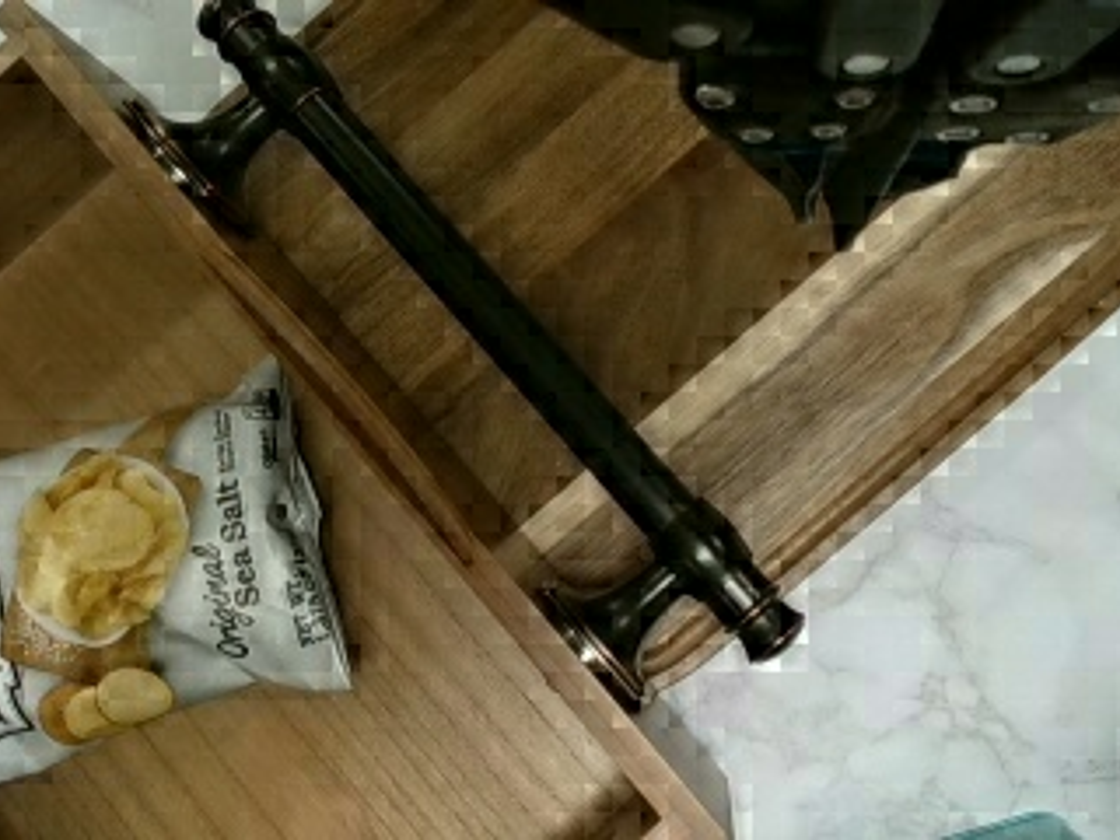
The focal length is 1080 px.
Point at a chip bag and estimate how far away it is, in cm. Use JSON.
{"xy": [103, 586], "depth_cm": 38.8}
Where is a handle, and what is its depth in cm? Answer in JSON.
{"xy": [495, 344], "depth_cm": 38.4}
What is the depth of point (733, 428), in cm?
44.4
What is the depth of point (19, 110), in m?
0.396
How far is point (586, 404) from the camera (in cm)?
37.9
